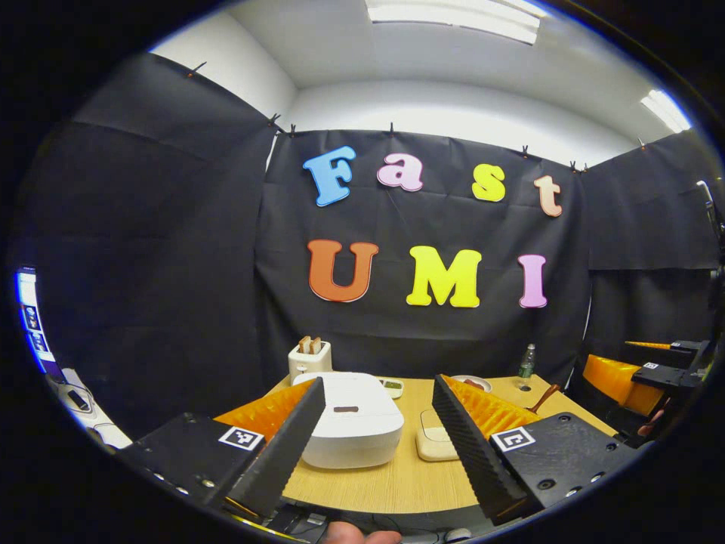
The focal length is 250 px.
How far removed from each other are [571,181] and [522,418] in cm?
148.1

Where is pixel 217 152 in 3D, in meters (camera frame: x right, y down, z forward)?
(-0.615, -0.556, 0.747)

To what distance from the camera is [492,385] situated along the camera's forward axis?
736 millimetres

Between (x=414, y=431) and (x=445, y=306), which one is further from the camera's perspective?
(x=445, y=306)

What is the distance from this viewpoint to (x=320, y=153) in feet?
3.543

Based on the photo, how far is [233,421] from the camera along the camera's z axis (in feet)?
0.260

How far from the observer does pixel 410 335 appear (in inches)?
39.02

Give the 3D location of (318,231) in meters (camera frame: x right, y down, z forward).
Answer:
(-0.201, -0.205, 1.059)

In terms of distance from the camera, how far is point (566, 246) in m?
0.868

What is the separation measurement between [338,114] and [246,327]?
138.2cm

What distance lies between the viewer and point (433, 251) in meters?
1.019

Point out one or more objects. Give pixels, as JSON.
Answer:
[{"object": "bench", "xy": [395, 476]}]

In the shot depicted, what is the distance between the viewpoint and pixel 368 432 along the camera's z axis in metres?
0.320

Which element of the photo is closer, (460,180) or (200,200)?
(200,200)

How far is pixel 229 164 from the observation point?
0.820 m

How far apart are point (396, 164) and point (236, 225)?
805mm

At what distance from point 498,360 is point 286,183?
140.4 cm
